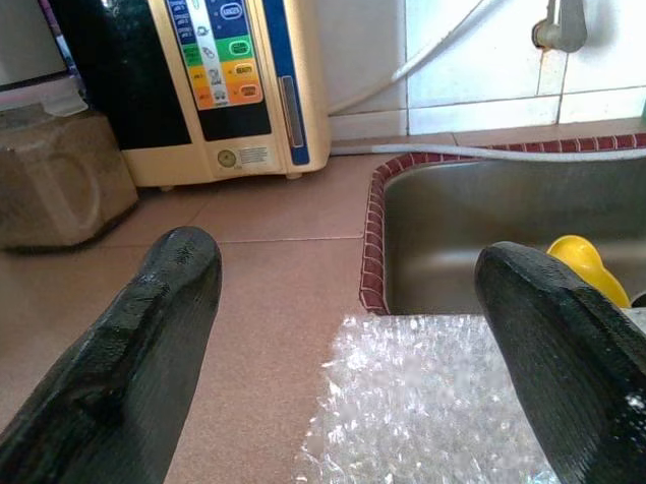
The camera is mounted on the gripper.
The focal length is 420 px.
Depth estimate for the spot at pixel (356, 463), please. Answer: 14.2 centimetres
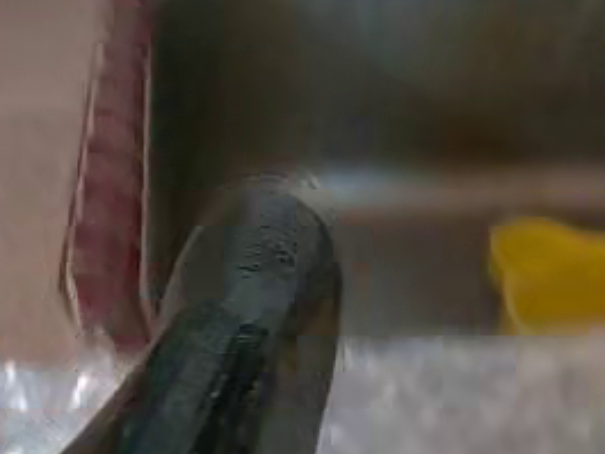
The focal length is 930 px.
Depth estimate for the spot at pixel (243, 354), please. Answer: 7.2 centimetres
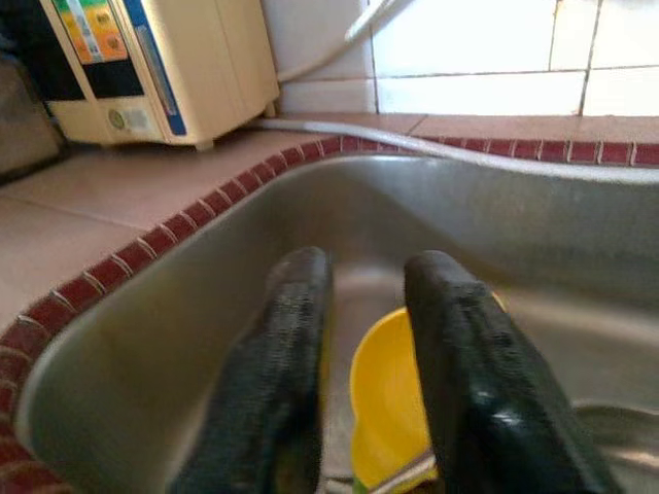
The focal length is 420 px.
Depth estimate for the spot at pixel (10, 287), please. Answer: 24.7 centimetres
